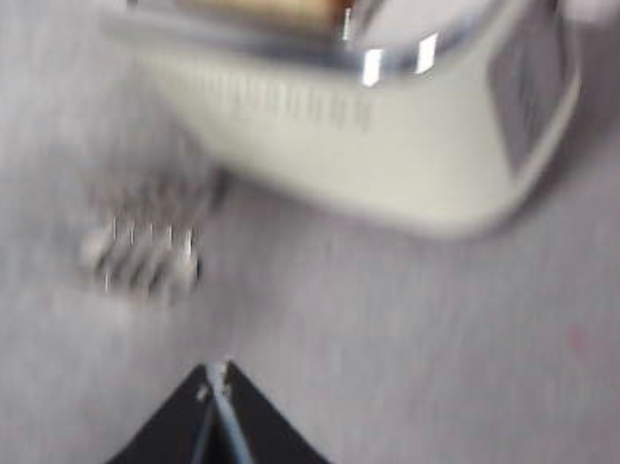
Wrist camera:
Prompt: How far sideways must you move the gripper to be aligned with the toaster? Report lengths in inches.
Response: right 3.6 inches

Prompt: What distance along the pointing axis separates the jaws from the toaster? Report lengths in inches.
Response: 8.8 inches

